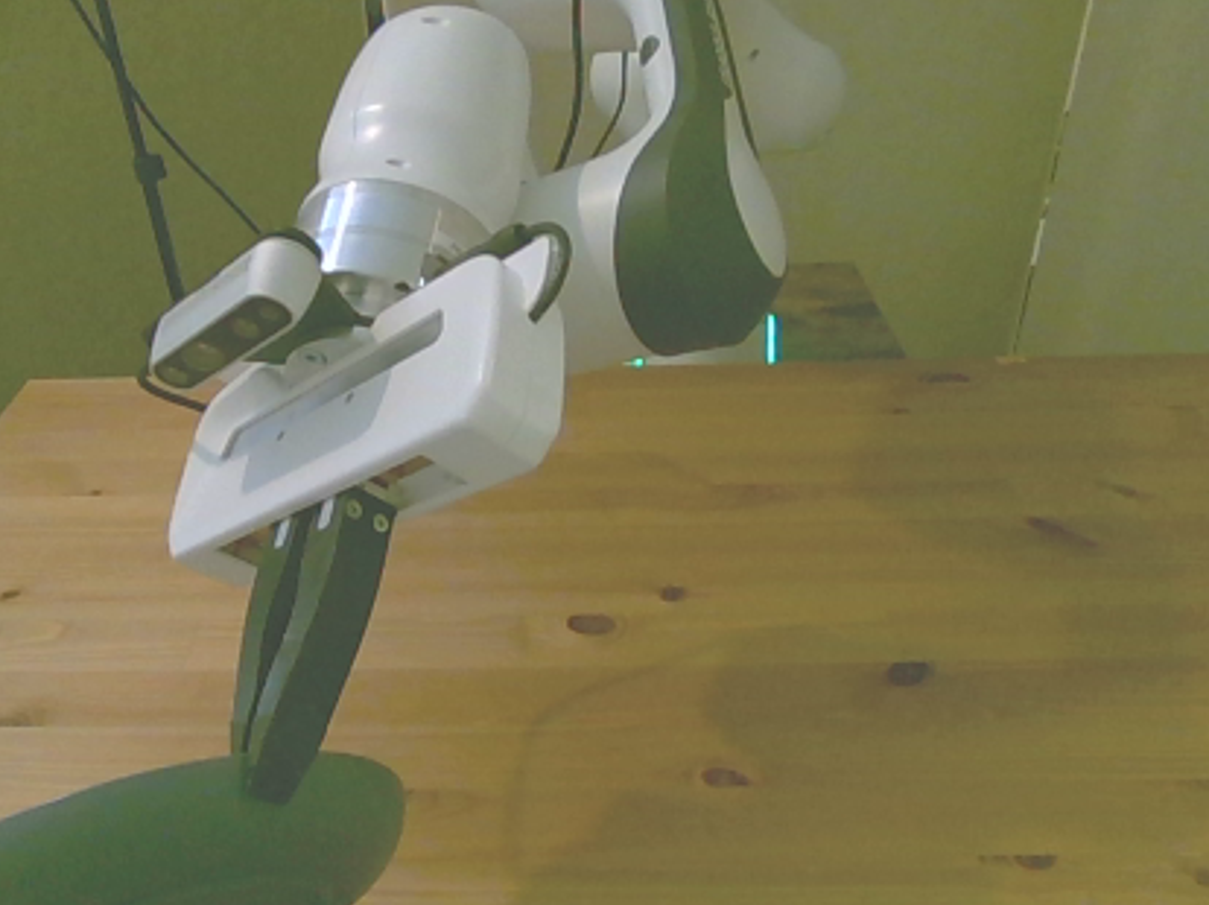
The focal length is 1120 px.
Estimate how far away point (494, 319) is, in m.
0.35
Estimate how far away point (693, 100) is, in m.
0.52
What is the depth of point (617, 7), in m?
0.57
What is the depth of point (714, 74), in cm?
53.7
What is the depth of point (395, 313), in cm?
40.2
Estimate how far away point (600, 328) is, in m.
0.50
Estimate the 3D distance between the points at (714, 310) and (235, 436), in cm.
21.0
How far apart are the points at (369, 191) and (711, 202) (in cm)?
14.8
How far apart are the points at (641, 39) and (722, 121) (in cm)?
6.2
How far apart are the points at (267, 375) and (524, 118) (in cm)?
15.8
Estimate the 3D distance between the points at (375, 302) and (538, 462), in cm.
10.6
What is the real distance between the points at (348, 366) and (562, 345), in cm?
9.1
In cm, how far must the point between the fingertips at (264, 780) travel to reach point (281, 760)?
1.1
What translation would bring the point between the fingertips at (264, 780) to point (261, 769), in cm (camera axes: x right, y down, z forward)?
0.1, -0.6, -0.9
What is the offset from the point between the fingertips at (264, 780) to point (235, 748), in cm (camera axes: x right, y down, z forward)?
-0.9, -1.0, 0.0
